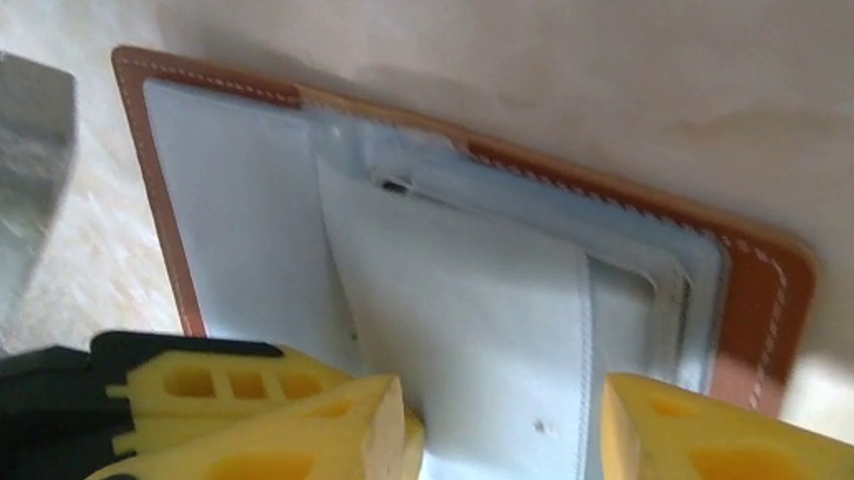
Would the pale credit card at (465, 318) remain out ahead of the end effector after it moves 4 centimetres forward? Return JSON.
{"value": false}
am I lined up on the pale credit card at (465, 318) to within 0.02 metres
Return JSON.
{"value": true}
